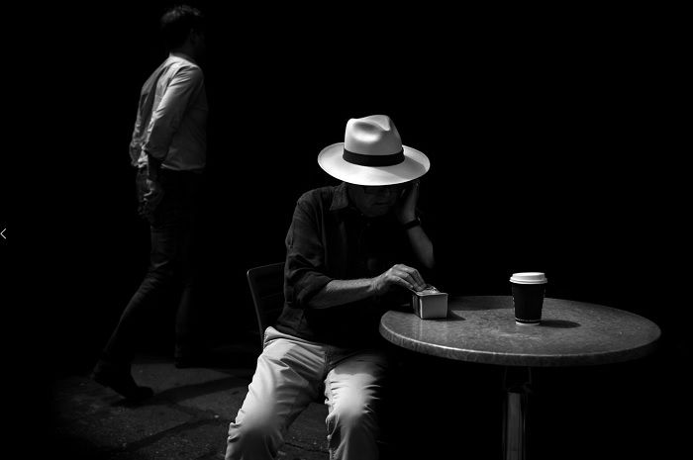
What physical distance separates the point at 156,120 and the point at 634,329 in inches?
112

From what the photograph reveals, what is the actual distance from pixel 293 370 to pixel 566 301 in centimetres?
105

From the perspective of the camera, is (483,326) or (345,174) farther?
(345,174)

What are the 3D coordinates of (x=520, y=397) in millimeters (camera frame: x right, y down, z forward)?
(573, 552, 2305)

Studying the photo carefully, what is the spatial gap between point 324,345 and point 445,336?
0.69 meters

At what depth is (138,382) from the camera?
4.38 metres

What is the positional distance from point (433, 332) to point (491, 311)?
413mm

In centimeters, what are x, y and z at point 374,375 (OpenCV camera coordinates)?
(10, 52, 250)

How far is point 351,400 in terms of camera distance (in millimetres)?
2332

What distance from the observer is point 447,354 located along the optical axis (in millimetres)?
1957

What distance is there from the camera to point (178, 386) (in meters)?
4.33

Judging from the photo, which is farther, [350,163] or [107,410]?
[107,410]

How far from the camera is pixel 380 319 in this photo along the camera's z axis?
8.38 feet

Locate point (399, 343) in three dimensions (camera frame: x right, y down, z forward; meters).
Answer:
(0.16, 0.34, 2.10)

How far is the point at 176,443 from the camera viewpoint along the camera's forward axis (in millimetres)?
3518

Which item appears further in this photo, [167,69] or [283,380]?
[167,69]

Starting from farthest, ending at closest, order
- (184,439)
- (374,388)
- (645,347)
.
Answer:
(184,439), (374,388), (645,347)

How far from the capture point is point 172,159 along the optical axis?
13.7 feet

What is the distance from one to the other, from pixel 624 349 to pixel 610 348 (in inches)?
1.4

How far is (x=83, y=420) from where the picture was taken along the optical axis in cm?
379

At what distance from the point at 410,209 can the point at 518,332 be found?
845 millimetres

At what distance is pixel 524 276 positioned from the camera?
2.18 meters

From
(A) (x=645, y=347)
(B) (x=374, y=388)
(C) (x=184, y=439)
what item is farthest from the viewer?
(C) (x=184, y=439)
